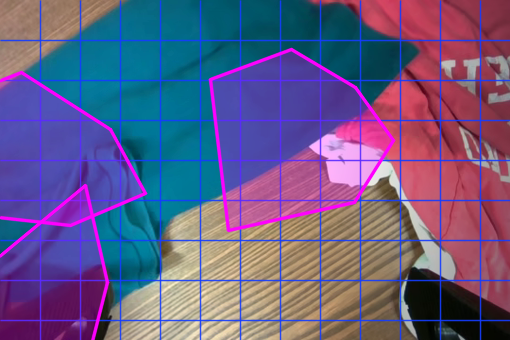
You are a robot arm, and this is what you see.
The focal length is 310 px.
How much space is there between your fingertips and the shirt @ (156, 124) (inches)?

10.4

